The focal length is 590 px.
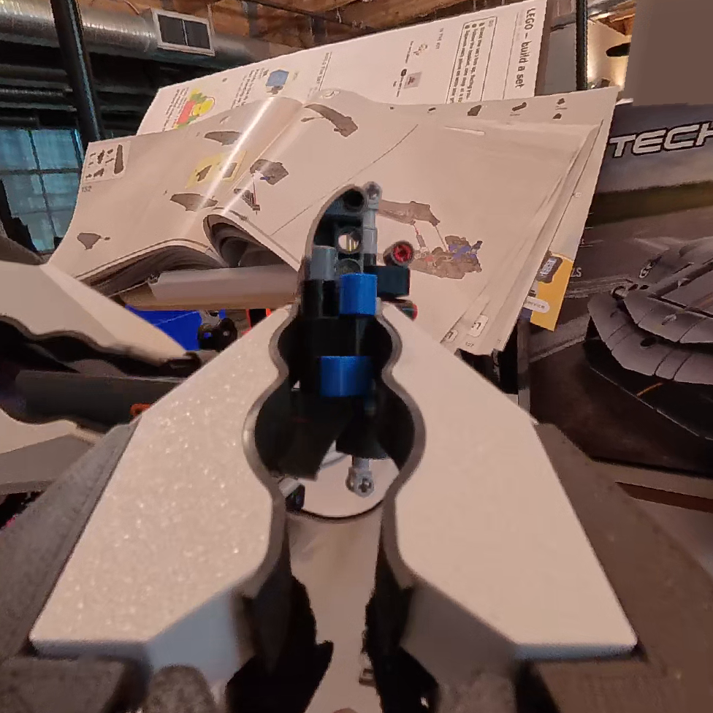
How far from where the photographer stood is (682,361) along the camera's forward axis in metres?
0.424

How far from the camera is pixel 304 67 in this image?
23.38 inches

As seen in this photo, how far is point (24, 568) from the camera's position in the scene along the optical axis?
6.9cm

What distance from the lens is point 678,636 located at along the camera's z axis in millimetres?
65

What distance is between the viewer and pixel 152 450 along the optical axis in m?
0.087
